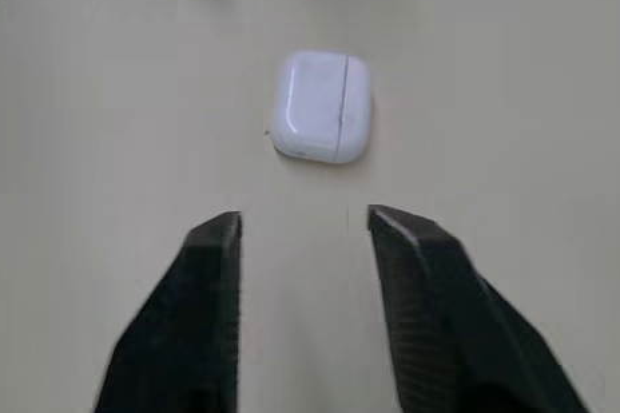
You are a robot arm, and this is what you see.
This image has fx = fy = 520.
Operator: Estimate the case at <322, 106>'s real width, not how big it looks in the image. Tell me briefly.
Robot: The span of the case at <322, 106> from edge to edge is 4.4 centimetres.
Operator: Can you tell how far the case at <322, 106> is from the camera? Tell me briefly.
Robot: From the viewpoint of this photo, the case at <322, 106> is 23.3 centimetres away.
